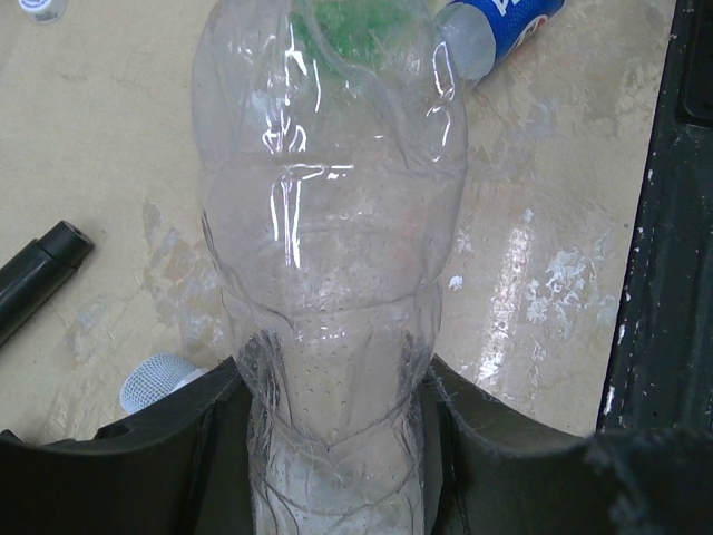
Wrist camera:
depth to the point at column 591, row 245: 29 centimeters
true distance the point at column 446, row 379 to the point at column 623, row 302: 24 centimeters
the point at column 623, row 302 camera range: 28 centimeters
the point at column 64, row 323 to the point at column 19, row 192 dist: 11 centimeters
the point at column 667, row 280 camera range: 28 centimeters
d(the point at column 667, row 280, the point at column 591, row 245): 5 centimeters
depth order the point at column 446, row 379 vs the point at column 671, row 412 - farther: The point at column 671, row 412
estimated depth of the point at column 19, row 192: 32 centimeters
